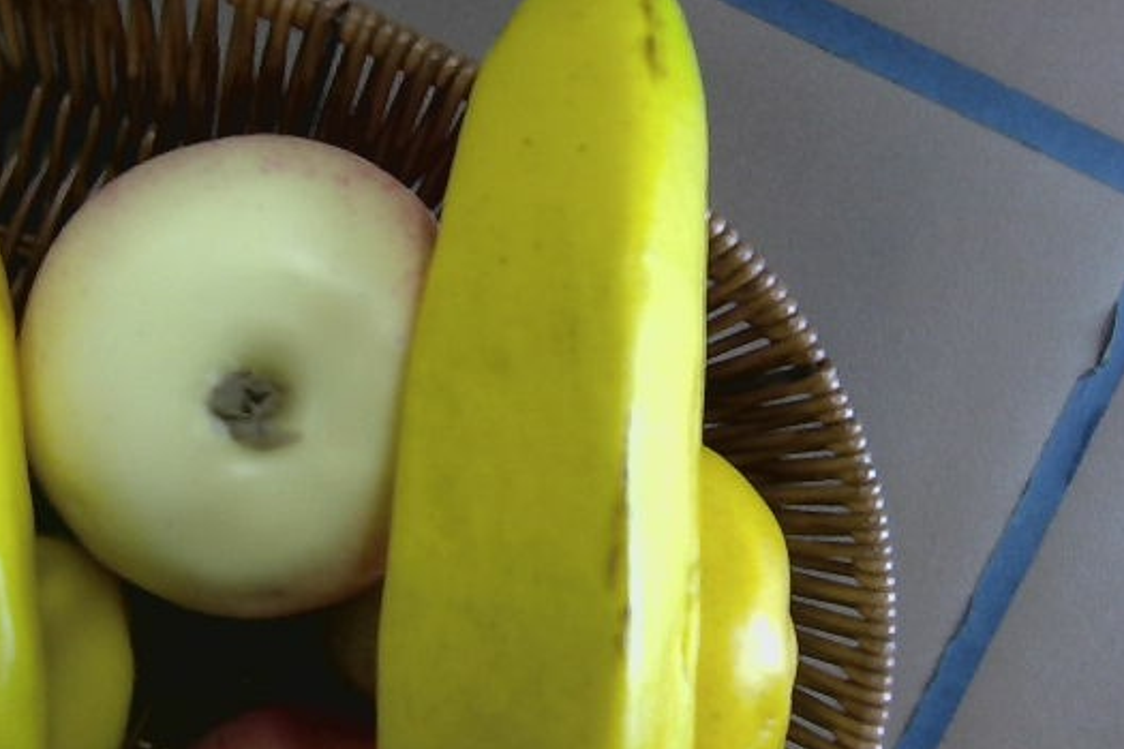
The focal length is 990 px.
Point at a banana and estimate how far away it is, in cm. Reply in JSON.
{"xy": [538, 623], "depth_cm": 11.7}
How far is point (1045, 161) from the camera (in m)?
0.224
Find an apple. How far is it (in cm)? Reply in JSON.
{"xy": [219, 309], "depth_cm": 14.0}
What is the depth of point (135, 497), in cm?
14.0
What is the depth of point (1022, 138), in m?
0.223
